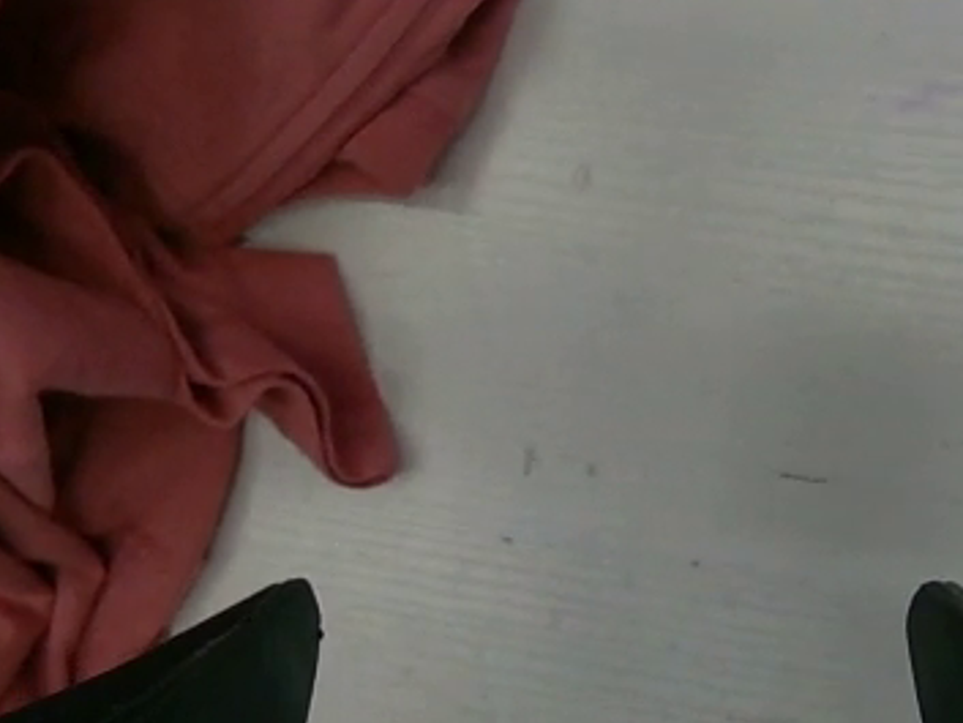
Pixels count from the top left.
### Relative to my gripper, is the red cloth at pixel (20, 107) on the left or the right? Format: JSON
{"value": "left"}

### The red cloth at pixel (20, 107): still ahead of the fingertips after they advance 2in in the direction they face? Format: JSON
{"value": true}

